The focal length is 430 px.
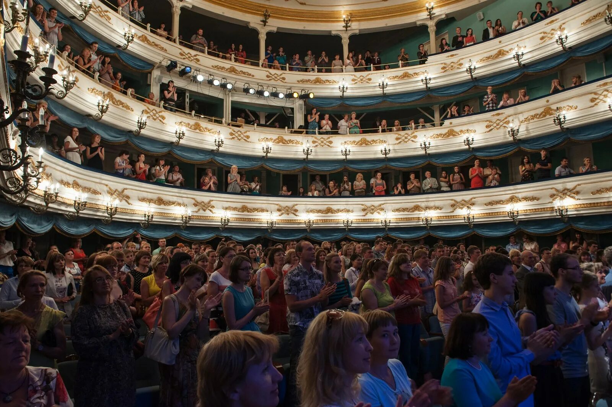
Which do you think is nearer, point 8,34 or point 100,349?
point 100,349

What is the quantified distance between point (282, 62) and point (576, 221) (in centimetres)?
1357

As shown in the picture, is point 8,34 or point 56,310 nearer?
point 56,310

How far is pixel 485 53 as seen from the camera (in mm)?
17078

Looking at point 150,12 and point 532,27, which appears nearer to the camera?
point 532,27

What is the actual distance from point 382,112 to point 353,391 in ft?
68.0

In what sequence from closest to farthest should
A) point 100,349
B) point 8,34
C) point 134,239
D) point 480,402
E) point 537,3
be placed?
point 480,402, point 100,349, point 8,34, point 134,239, point 537,3

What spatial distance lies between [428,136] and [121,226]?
12.1 m

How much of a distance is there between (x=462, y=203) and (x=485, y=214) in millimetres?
938

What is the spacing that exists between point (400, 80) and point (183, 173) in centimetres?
1008

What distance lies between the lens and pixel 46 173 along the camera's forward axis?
920cm

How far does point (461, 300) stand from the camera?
5.29 metres

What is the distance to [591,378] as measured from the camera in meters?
3.66

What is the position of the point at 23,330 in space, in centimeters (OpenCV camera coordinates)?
(-142, 64, 218)

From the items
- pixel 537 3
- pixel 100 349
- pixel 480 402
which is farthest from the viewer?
pixel 537 3

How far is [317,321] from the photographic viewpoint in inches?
84.7

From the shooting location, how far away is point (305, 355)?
2123mm

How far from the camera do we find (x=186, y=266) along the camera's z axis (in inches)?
143

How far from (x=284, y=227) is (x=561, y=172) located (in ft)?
32.3

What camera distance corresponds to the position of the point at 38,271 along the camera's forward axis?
10.6 feet

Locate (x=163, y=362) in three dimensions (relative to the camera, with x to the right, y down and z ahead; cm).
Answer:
(-105, 117, 318)

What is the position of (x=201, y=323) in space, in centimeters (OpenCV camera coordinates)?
(-90, 103, 372)

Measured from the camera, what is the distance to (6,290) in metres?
4.20
